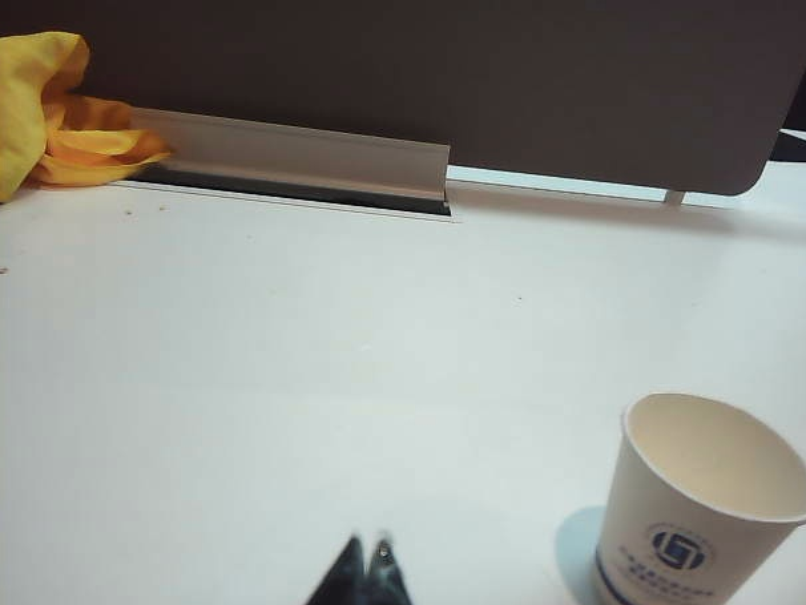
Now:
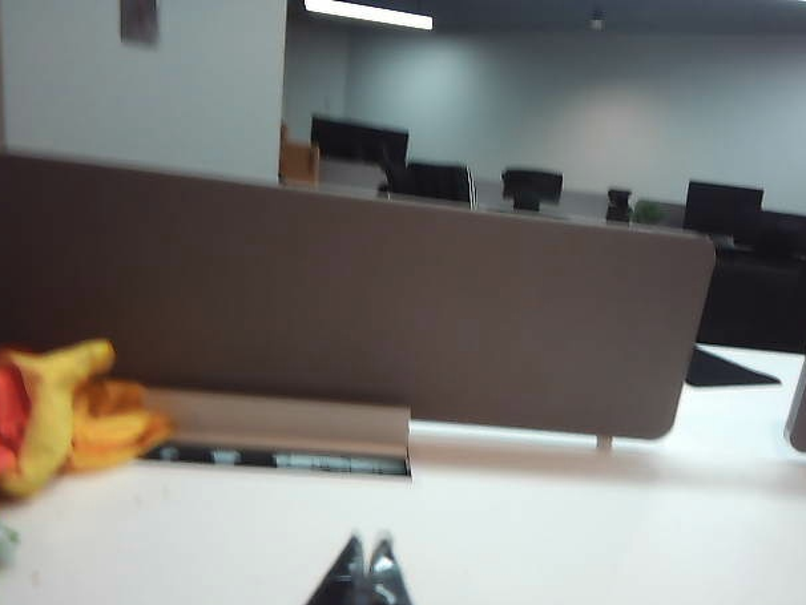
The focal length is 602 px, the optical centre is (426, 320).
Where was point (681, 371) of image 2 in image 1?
[782, 106]
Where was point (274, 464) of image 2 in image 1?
[291, 196]
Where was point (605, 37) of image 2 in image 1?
out of view
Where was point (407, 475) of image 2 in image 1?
[446, 214]
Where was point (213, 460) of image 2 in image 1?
[219, 188]
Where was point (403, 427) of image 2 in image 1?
[439, 172]
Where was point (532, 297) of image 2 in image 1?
out of view
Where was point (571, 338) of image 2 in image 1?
[654, 55]
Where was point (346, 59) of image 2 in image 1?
out of view
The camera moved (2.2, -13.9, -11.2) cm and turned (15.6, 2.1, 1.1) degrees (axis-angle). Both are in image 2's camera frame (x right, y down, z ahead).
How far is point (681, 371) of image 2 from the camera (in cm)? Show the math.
In image 1: (782, 106)
Lens distortion: small
With the camera's turn undone = (782, 106) rotated by (-15.6, -2.1, -1.1) degrees = (732, 275)
Parallax in y = 275 - 371 = -96 px
Pixels from centre = 275 - 320 = -45 px
Depth = (focal length · move down - pixels from centre · move ahead) / parallax = (602 · (-13.9) - (-45) · (-11.2)) / (-96) = (-8367.8 - 504) / (-96) = -8871.8 / (-96) = 92.4 cm
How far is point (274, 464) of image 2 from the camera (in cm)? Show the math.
In image 1: (291, 196)
Lens distortion: small
With the camera's turn undone = (291, 196) rotated by (-15.6, -2.1, -1.1) degrees = (269, 364)
Parallax in y = 364 - 464 = -100 px
Pixels from centre = 364 - 320 = 44 px
Depth = (focal length · move down - pixels from centre · move ahead) / parallax = (602 · (-13.9) - 44 · (-11.2)) / (-100) = (-8367.8 - (-492.8)) / (-100) = -7875 / (-100) = 78.8 cm
